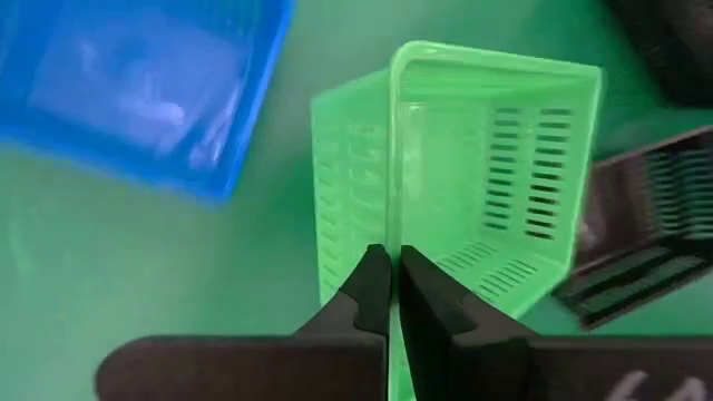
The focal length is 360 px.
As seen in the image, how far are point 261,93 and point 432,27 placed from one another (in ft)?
0.481

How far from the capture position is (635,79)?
306 mm

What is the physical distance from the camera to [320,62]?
9.26 inches

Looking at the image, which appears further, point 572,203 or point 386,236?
point 572,203

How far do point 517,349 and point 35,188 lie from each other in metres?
0.254

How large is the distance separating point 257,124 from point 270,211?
0.056m

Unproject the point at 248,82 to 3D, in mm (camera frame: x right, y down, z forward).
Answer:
(-65, -71, 212)

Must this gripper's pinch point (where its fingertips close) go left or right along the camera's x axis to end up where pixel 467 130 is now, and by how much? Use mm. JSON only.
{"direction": "right", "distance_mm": 51}

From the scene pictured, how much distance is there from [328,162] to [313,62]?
11.9 cm

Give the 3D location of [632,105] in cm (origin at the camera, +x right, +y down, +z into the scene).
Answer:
(23.5, -8.5, 30.8)

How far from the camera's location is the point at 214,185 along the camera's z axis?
0.191 meters

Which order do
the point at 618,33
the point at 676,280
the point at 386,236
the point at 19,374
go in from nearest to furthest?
the point at 386,236
the point at 19,374
the point at 676,280
the point at 618,33

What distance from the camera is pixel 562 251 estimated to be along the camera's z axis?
0.656 feet

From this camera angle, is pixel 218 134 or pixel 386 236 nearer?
pixel 386 236

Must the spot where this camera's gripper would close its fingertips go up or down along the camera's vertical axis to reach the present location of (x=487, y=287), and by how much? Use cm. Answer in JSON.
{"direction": "down", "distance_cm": 2.4}

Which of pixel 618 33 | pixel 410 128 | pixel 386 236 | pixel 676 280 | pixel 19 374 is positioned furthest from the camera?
pixel 618 33

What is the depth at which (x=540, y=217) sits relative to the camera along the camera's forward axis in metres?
0.205

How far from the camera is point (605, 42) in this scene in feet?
0.969

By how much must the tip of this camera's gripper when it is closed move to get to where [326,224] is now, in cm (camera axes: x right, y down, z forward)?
(-2.4, -1.0, 4.1)

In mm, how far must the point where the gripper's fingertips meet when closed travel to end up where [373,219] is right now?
17

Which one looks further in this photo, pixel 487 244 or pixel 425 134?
pixel 487 244

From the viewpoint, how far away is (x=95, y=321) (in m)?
0.211

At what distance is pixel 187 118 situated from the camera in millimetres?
214

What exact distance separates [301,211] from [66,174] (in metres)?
0.134

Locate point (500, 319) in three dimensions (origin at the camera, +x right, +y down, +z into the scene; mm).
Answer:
(25, 20, 63)

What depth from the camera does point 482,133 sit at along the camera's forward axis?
21.4 centimetres

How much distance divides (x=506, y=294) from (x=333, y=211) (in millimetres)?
99
